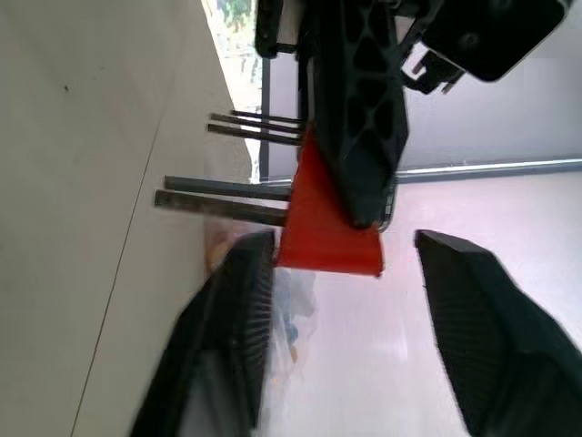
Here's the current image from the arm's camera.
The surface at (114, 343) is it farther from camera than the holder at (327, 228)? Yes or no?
Yes.
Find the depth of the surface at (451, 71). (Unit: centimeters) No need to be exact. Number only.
16
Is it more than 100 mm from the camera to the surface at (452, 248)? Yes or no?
No.
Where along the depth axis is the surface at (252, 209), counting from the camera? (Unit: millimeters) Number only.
108
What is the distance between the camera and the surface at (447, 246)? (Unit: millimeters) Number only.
84
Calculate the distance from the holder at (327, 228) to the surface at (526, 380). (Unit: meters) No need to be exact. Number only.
0.05
